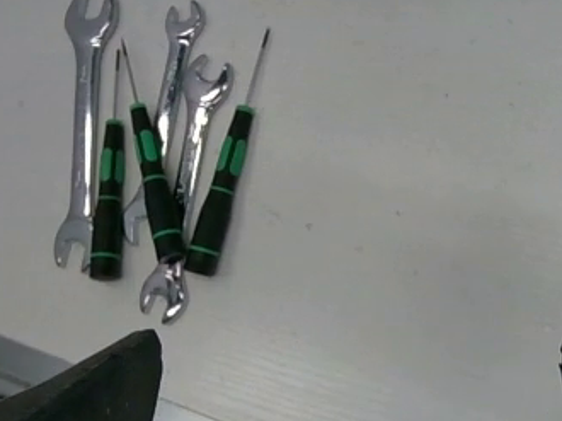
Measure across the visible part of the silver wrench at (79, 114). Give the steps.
Physical size ≈ 15.8 cm
Endpoints: (61, 266), (91, 19)
Apparent size = √((91 - 61)² + (266 - 19)²) = 249 px
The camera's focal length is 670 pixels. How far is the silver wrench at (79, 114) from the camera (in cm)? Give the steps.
Distance = focal length × physical size / apparent size = 670 × 15.8 / 249 = 42.5 cm
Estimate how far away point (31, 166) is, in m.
0.43
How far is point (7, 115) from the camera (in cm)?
44.0
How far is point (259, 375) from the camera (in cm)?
35.5
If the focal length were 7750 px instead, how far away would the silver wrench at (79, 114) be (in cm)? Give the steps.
Distance = focal length × physical size / apparent size = 7750 × 15.8 / 249 = 491.8 cm
